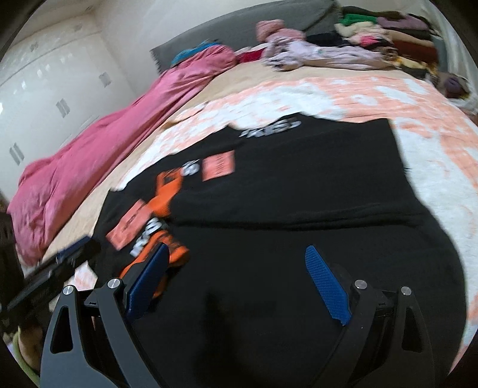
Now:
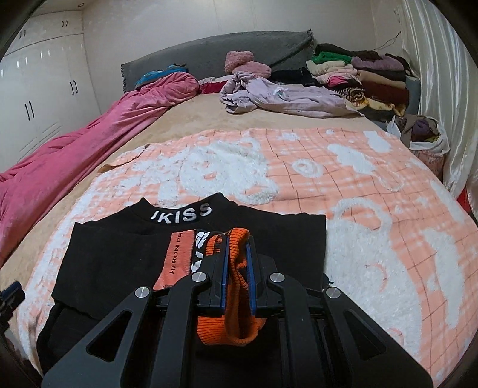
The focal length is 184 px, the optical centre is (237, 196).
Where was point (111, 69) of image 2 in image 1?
[138, 56]
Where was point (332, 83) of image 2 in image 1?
[364, 43]
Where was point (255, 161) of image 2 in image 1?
[319, 96]
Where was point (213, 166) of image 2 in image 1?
[283, 103]
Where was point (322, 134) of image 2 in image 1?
[367, 80]
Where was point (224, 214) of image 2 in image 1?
[309, 125]
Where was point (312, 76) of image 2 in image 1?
[344, 38]
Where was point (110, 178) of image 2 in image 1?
[176, 130]
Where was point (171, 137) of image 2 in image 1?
[229, 93]
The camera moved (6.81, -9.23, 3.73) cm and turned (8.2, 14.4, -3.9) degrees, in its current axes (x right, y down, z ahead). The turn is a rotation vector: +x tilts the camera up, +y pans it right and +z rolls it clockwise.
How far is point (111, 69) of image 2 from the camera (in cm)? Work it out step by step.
Same point in image 1: (138, 56)
Lens distortion: too large to triangulate
Estimated depth ~ 155.6 cm
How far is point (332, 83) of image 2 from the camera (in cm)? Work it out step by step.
Same point in image 1: (364, 43)
Lens distortion: too large to triangulate
Estimated depth ~ 110.1 cm
